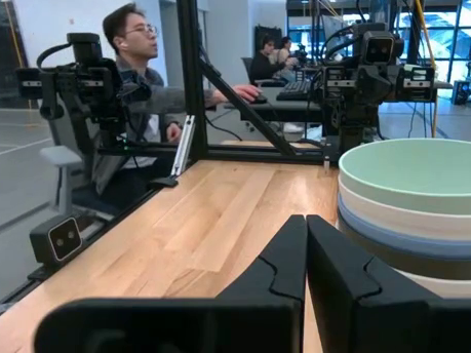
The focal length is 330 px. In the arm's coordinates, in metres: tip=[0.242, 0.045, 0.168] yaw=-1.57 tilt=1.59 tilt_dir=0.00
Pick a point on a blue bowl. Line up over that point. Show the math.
Blue bowl: pixel (447, 249)
Where the gripper would land: below the picture
Gap right in the picture ≈ 0.104 m
Gap up in the picture ≈ 0.095 m
Picture right, in the arm's axes = (cos(yaw), sin(yaw)) = (cos(-1.57), sin(-1.57)) = (0.001, -1.000)
Picture up, in the arm's axes = (-sin(yaw), cos(yaw)) = (1.000, 0.001)
Move = gap right × picture right + gap up × picture up = 0.104 × (0.001, -1.000) + 0.095 × (1.000, 0.001) = (0.095, -0.104) m
New position = tip + move = (0.242, 0.045) + (0.095, -0.104) = (0.337, -0.059) m
Length of the move = √(0.095² + (-0.104)²) = 0.141 m
Lined up already (within 0.02 m)? 0.141 ≥ 0.02, so no
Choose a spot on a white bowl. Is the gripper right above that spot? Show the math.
White bowl: pixel (436, 226)
Where the gripper would land: below the picture
Gap right in the picture ≈ 0.096 m
Gap up in the picture ≈ 0.100 m
Picture right, in the arm's axes = (cos(yaw), sin(yaw)) = (cos(-1.57), sin(-1.57)) = (0.001, -1.000)
Picture up, in the arm's axes = (-sin(yaw), cos(yaw)) = (1.000, 0.001)
Move = gap right × picture right + gap up × picture up = 0.096 × (0.001, -1.000) + 0.100 × (1.000, 0.001) = (0.100, -0.096) m
New position = tip + move = (0.242, 0.045) + (0.100, -0.096) = (0.342, -0.051) m
Length of the move = √(0.100² + (-0.096)²) = 0.139 m
Lined up (within 0.02 m)? 0.139 ≥ 0.02, so no
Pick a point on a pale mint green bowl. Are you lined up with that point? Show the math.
Pale mint green bowl: pixel (442, 177)
Where the gripper would land: below the picture
Gap right in the picture ≈ 0.151 m
Gap up in the picture ≈ 0.206 m
Picture right, in the arm's axes = (cos(yaw), sin(yaw)) = (cos(-1.57), sin(-1.57)) = (0.001, -1.000)
Picture up, in the arm's axes = (-sin(yaw), cos(yaw)) = (1.000, 0.001)
Move = gap right × picture right + gap up × picture up = 0.151 × (0.001, -1.000) + 0.206 × (1.000, 0.001) = (0.206, -0.151) m
New position = tip + move = (0.242, 0.045) + (0.206, -0.151) = (0.448, -0.106) m
Length of the move = √(0.206² + (-0.151)²) = 0.255 m
Lined up (within 0.02 m)? 0.255 ≥ 0.02, so no
